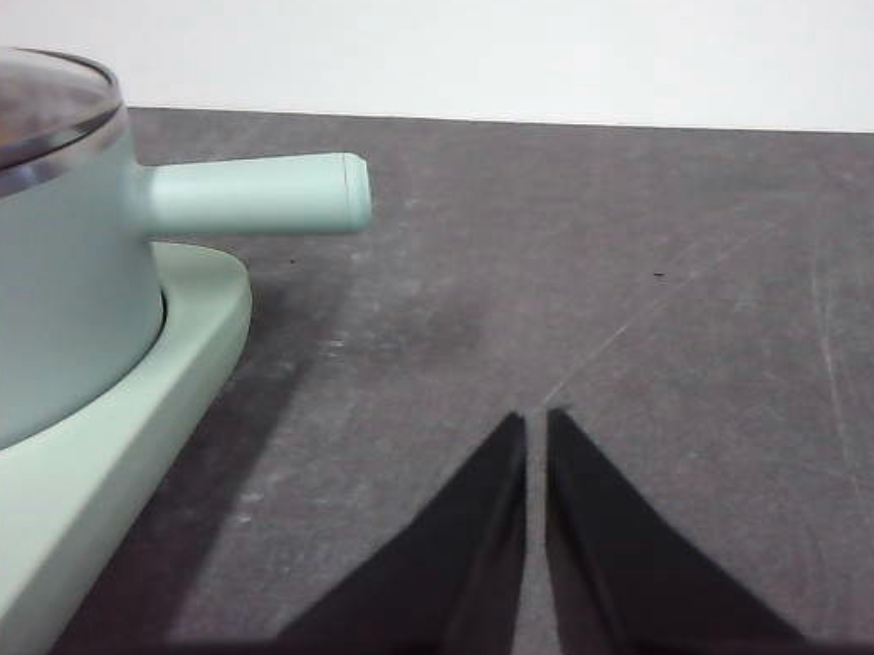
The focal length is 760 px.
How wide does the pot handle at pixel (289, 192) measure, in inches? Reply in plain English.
The pot handle at pixel (289, 192): about 1.1 inches.
